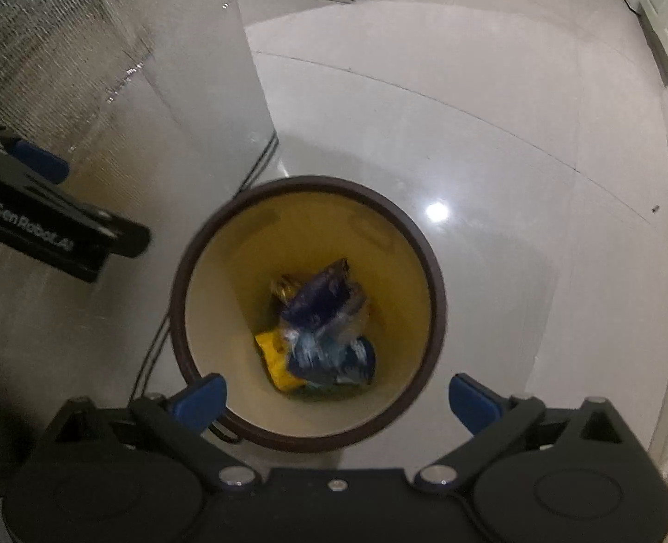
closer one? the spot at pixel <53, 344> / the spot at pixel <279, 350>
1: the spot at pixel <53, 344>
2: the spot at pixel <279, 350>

1

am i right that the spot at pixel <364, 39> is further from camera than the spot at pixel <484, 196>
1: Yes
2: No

1

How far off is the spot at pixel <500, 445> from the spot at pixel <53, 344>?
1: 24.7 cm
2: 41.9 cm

2

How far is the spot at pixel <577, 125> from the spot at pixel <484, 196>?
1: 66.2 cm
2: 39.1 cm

2

